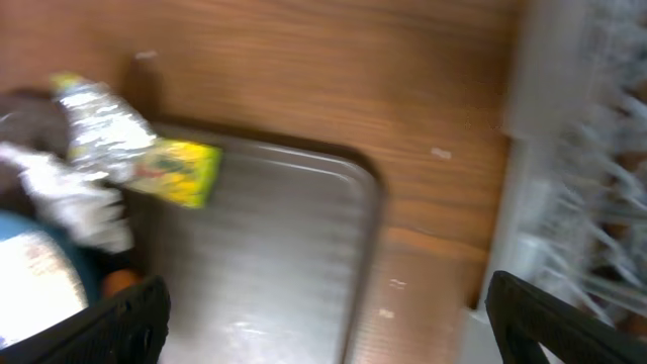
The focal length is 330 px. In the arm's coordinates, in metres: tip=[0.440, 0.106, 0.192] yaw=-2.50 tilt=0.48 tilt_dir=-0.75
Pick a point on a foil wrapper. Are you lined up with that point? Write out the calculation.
Foil wrapper: at (113, 135)
Going straight down, the gripper lands at: (341, 228)
Gap right in the picture ≈ -0.200 m
Gap up in the picture ≈ 0.080 m
Picture right, in the arm's axes = (cos(yaw), sin(yaw)) = (cos(-2.50), sin(-2.50)) = (-0.801, -0.598)
Picture up, in the arm's axes = (-sin(yaw), cos(yaw)) = (0.598, -0.801)
Move = gap right · picture right + gap up · picture up = -0.200 · (-0.801, -0.598) + 0.080 · (0.598, -0.801) = (0.208, 0.056) m
Target = tip + move = (0.440, 0.106) + (0.208, 0.056) = (0.648, 0.162) m
Length of the move = √(0.208² + 0.056²) = 0.215 m
Lined up (within 0.02 m)? 0.215 ≥ 0.02, so no
